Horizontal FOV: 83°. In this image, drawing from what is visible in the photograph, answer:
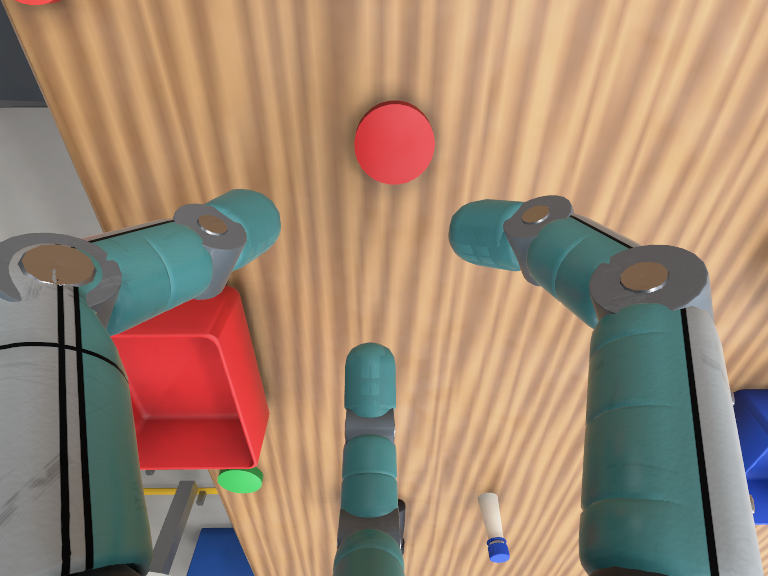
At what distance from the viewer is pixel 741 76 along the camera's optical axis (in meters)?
0.22

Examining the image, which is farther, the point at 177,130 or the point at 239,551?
the point at 239,551

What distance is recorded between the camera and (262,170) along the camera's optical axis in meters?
0.25

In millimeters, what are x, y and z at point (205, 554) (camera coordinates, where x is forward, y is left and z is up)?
(2007, 829, -1237)

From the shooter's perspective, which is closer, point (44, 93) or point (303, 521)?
point (44, 93)

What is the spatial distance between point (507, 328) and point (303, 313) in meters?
0.15

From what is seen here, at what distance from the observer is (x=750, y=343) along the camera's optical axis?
1.112ft

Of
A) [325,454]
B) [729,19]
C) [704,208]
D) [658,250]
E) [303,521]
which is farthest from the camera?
[303,521]

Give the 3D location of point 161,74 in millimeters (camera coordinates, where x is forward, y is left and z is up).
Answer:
(221, 114, 109)

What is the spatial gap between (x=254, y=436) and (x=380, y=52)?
0.27m

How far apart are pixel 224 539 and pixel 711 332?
2.46 metres

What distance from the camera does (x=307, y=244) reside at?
282 millimetres

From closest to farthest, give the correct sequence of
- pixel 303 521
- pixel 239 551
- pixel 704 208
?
pixel 704 208
pixel 303 521
pixel 239 551

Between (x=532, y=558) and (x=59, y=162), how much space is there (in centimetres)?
124.8

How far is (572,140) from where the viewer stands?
243 millimetres

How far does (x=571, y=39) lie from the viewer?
0.701 ft

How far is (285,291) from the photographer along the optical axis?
0.30 m

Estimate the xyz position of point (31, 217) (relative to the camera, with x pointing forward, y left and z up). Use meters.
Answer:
(1.106, 0.902, 0.180)

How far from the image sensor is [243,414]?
0.29 meters

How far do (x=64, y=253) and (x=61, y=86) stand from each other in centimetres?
21.7

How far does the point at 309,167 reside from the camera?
251 millimetres

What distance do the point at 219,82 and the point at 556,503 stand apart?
1.696ft
